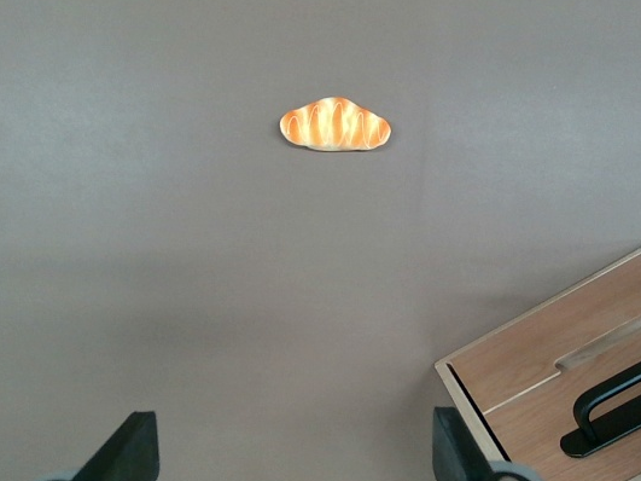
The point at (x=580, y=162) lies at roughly 58.7 centimetres from the camera.
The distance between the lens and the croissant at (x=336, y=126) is 56.5 centimetres.
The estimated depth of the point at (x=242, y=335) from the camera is 62.5 centimetres.
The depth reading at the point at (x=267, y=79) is 58.8 centimetres.
